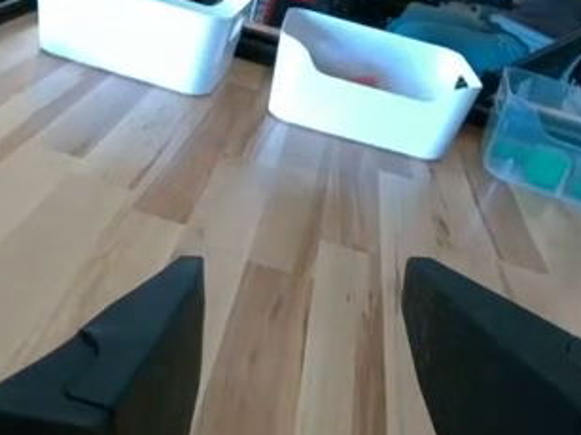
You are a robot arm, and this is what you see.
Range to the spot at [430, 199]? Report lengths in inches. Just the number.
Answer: 20.7
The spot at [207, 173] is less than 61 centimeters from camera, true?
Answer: Yep
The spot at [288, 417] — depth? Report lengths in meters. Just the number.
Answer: 0.291
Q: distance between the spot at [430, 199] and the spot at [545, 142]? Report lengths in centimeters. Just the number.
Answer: 14.8
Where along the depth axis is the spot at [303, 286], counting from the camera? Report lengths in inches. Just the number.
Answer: 14.9
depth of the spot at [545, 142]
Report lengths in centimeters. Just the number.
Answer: 58.6
